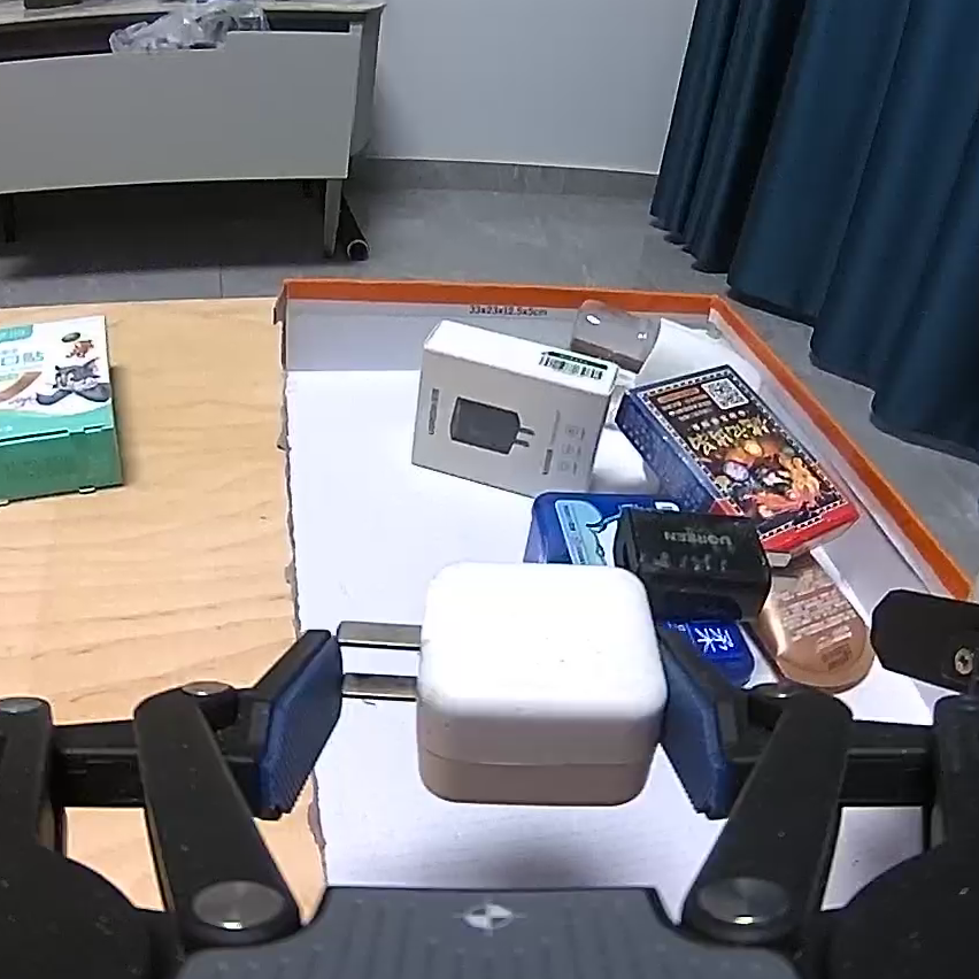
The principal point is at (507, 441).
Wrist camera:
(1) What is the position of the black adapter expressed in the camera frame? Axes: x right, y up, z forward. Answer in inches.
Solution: (2.3, -1.2, 10.0)
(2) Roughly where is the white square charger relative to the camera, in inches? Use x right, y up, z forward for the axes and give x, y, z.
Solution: (0.3, -1.3, 5.0)
